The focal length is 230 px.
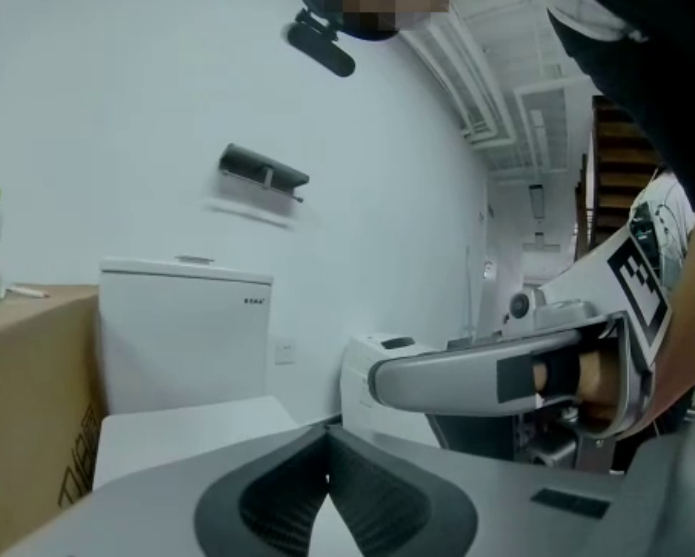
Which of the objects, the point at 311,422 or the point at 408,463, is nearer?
the point at 408,463

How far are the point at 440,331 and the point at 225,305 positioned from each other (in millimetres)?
1738

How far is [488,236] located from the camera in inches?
110.44

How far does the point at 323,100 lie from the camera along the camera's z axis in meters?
0.928

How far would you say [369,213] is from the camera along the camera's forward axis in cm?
114.2

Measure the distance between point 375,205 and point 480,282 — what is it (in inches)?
78.43

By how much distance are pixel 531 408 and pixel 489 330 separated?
12.478 ft

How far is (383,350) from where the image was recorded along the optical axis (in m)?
0.833

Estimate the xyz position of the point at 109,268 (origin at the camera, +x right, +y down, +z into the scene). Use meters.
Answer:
(-0.408, -0.033, 0.288)

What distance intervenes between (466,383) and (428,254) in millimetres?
1582

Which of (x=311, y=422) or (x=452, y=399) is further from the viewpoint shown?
(x=311, y=422)

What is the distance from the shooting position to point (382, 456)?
0.225ft

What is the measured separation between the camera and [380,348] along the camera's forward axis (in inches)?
33.15

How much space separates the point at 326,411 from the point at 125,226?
1.056 m

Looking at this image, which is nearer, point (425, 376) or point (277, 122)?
point (425, 376)

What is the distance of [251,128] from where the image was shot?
70.9 centimetres

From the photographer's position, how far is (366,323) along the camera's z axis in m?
1.142

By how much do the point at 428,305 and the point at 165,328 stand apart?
5.121ft

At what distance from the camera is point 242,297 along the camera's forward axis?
464mm

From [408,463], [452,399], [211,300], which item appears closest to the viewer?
[408,463]

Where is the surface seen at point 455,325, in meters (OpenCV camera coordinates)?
(1.012, 0.413, 2.049)

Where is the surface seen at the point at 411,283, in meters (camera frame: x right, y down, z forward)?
(0.396, 0.029, 1.434)

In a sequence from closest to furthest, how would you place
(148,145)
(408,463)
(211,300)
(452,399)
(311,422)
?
(408,463), (452,399), (211,300), (148,145), (311,422)
